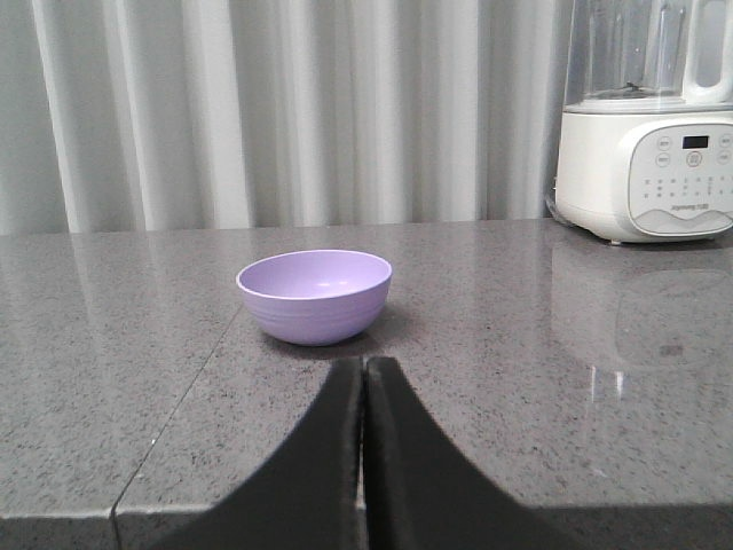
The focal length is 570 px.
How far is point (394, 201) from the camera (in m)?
0.90
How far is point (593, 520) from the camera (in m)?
0.29
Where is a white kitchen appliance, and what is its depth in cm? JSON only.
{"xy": [645, 163], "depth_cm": 66.0}
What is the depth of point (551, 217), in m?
0.89
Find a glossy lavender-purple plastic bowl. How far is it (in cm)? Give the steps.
Position in the image: (322, 312)
Edge pixels: (244, 297), (385, 297)
Span in pixels = 385 - 244 = 141 px
True span ≈ 11.1 cm
Distance = focal length · true span / span in pixels = 570 · 11.1 / 141 = 44.9 cm
